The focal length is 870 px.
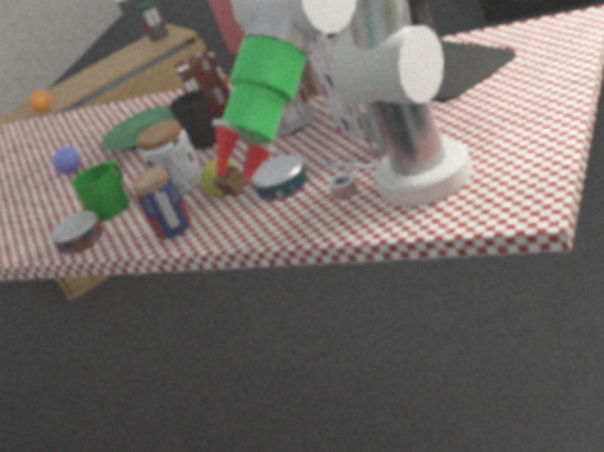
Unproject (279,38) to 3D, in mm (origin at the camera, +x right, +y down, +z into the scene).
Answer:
(-24, -204, 940)

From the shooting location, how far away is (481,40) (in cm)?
156.8

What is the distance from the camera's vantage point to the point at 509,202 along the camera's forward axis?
1128 mm

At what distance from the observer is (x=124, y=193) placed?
149.4 cm

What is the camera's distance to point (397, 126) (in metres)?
1.151

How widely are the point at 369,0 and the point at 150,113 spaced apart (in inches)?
32.72

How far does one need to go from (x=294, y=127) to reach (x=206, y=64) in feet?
0.802

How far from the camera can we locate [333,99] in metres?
1.404

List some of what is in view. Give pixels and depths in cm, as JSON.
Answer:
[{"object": "plate", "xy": [131, 127], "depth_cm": 179.5}, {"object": "can", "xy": [77, 232], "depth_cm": 139.9}, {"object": "jar", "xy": [161, 204], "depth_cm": 130.8}]

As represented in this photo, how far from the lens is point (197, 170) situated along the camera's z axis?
57.43 inches

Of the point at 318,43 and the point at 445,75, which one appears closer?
the point at 318,43

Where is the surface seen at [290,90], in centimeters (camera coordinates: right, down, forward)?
(-1.3, -14.9, 95.2)

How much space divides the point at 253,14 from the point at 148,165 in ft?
1.732

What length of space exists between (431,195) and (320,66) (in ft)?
1.062

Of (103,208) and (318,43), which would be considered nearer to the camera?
(318,43)

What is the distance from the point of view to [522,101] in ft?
4.370

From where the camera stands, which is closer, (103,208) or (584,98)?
(584,98)

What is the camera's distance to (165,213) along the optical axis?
51.84 inches
